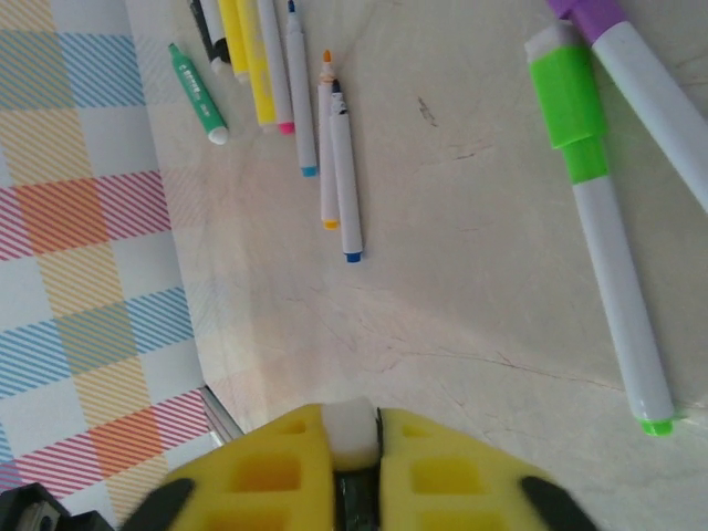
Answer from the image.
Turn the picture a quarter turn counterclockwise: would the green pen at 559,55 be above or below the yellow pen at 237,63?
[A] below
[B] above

B

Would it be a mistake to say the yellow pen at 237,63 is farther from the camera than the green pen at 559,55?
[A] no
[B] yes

A

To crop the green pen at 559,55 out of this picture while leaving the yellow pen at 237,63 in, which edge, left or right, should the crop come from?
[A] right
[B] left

A

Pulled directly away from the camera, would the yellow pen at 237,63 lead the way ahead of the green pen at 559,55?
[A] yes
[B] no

A

